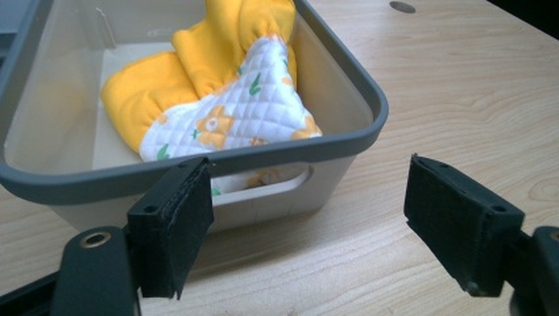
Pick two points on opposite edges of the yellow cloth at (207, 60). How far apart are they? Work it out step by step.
True size ≈ 16.2 cm
Edge pixels: (104, 105), (293, 24)
Size in the image = √((293 - 104)² + (105 - 24)²) = 206 px
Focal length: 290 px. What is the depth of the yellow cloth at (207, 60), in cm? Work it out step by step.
Depth = focal length × true size / size in the image = 290 × 16.2 / 206 = 22.8 cm
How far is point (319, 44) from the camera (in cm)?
22.3
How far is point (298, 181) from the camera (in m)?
0.161
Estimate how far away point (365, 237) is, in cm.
20.8
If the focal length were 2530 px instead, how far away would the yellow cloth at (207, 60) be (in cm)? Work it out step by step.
Depth = focal length × true size / size in the image = 2530 × 16.2 / 206 = 199.0 cm
